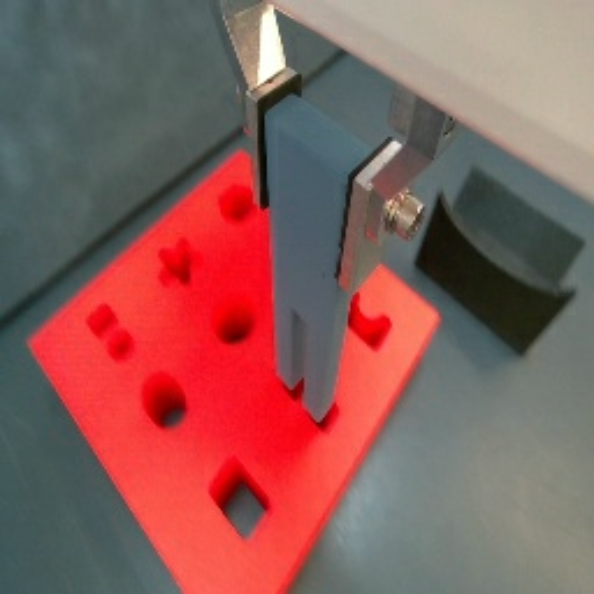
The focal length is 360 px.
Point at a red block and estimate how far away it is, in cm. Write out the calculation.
Location: (163, 363)
Edge pixels: (119, 261), (344, 486)
Apparent size = sqrt((344 - 119)**2 + (486 - 261)**2) = 318 px
Physical size ~ 22.4 cm
Depth = focal length * physical size / apparent size = 360 * 22.4 / 318 = 25.4 cm
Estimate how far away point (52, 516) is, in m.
0.268
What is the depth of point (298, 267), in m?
0.157
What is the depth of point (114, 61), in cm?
37.1
